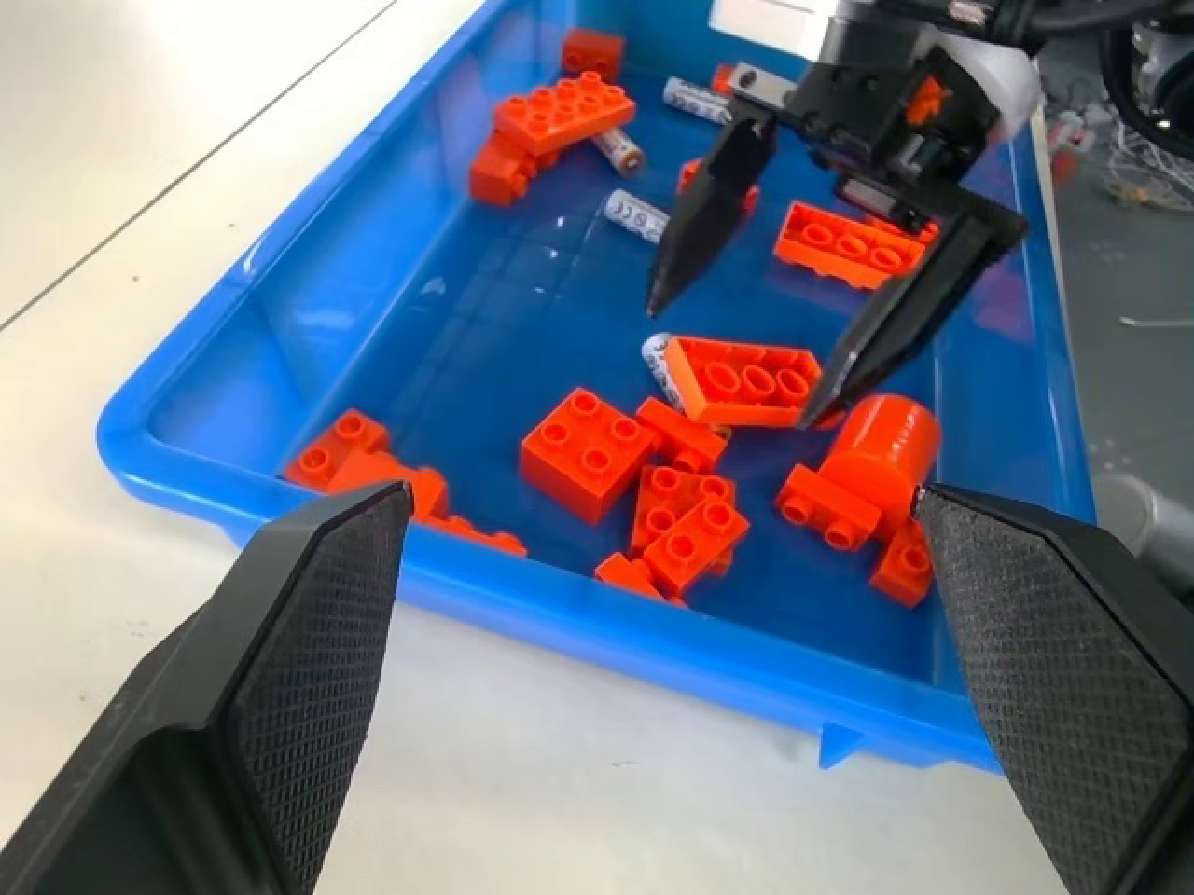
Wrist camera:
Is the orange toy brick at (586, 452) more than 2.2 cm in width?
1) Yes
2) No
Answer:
1
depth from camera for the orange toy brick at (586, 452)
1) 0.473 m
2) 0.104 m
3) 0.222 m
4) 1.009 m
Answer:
3
